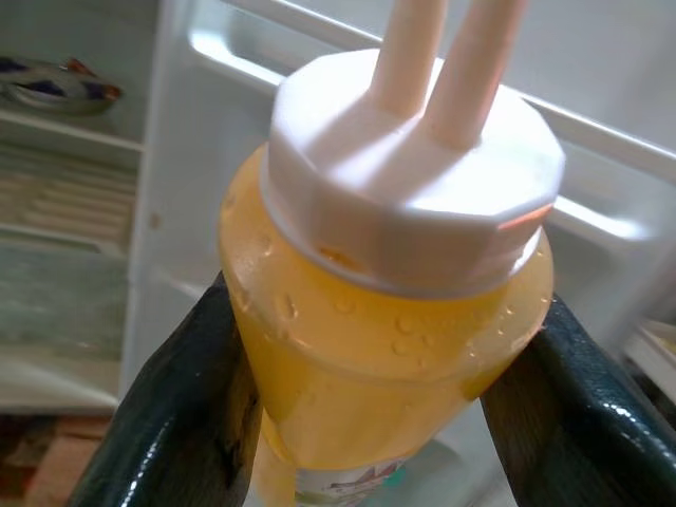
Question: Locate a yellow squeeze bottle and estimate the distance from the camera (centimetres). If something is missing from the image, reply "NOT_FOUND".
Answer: column 390, row 305, 5.7 centimeters

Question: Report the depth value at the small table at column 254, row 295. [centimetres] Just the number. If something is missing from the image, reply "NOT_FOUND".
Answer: NOT_FOUND

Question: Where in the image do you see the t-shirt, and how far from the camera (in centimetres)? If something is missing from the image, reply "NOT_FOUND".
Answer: NOT_FOUND

